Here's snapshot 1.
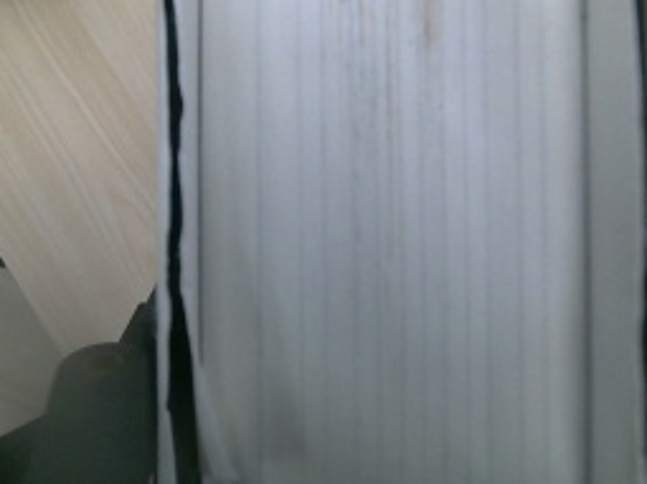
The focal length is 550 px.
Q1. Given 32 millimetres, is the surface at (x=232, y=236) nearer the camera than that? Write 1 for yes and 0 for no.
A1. 0

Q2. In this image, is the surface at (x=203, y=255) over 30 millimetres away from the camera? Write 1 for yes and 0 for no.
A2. 1

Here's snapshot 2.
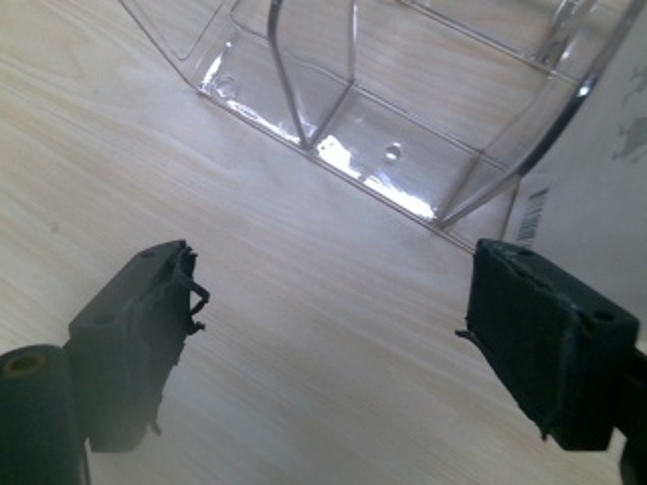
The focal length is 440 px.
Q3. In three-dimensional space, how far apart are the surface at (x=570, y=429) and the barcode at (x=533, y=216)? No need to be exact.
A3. 172 millimetres.

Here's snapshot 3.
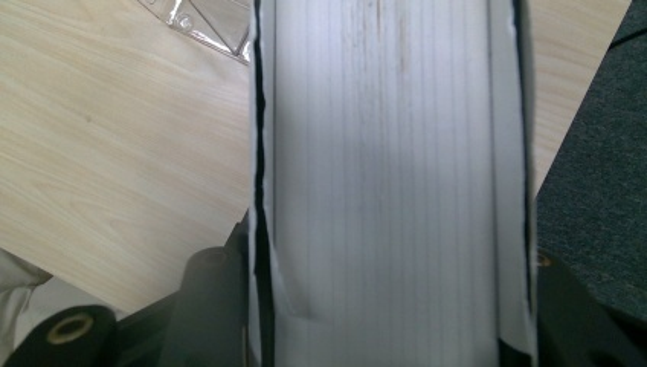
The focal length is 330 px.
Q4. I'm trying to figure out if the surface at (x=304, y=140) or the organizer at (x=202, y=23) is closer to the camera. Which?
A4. The surface at (x=304, y=140).

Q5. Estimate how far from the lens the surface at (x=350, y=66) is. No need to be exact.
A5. 66 millimetres.

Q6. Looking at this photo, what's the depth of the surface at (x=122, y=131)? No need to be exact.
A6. 308 millimetres.

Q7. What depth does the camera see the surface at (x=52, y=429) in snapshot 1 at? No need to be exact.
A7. 62 millimetres.

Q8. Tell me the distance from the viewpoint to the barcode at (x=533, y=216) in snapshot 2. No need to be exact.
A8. 226 millimetres.

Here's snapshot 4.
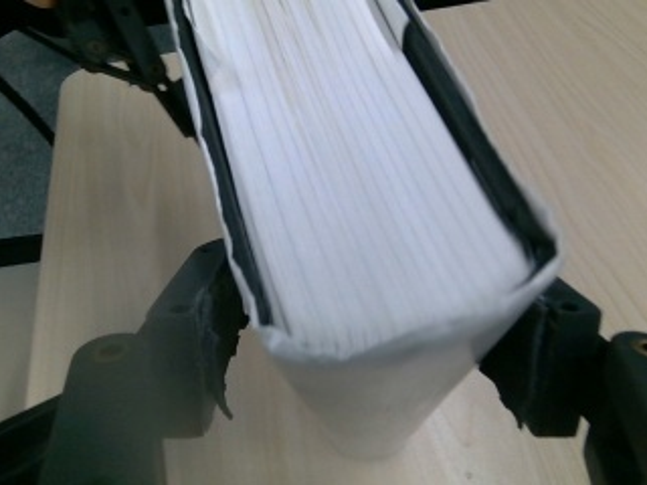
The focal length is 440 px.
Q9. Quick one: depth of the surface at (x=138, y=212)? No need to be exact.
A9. 313 millimetres.

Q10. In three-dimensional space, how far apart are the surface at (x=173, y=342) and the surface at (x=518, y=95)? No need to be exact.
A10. 371 millimetres.

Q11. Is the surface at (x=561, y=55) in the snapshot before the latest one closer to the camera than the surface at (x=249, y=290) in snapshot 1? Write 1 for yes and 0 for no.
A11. 0

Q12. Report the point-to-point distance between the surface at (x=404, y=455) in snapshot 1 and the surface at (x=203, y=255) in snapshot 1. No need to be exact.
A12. 33 millimetres.

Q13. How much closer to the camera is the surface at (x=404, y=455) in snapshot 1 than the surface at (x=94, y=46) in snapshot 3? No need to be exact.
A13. 244 millimetres.

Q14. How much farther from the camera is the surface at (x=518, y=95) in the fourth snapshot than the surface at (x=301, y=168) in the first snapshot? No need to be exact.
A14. 299 millimetres.

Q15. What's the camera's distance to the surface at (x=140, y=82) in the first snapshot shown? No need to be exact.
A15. 291 millimetres.

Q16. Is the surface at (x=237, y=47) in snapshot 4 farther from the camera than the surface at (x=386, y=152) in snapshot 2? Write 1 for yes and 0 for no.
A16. 0

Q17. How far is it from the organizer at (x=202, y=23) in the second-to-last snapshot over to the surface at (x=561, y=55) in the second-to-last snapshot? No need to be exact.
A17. 312 millimetres.

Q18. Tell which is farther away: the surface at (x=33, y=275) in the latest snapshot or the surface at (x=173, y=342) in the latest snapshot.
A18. The surface at (x=33, y=275) in the latest snapshot.

